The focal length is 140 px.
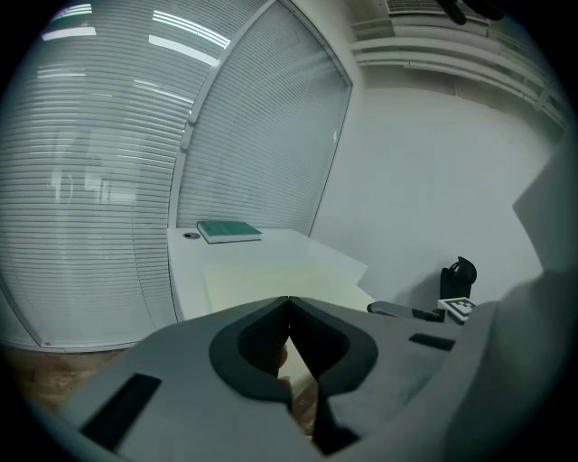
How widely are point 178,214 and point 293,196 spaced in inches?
28.45

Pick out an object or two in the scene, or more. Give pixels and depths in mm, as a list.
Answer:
- book (228, 231): 549 mm

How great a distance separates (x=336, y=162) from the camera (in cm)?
114.3

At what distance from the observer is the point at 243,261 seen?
423mm

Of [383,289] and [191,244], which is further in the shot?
[383,289]

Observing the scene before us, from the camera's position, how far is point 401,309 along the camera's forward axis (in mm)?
137

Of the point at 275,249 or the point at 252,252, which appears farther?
the point at 275,249

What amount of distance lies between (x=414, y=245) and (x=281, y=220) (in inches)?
42.06

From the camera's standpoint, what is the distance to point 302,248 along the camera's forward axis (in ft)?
2.273

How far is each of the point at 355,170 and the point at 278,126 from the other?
0.750 metres

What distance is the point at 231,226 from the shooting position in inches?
23.86

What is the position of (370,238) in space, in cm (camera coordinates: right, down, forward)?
(66.9, 7.5, 102.7)

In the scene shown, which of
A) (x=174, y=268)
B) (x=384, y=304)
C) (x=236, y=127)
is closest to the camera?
(x=384, y=304)

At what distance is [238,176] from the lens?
63.8cm

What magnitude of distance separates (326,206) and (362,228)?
0.377 meters

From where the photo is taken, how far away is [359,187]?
105.4 cm

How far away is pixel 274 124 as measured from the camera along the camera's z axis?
25.38 inches

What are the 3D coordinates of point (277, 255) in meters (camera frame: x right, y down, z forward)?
(-0.048, 0.105, 0.537)
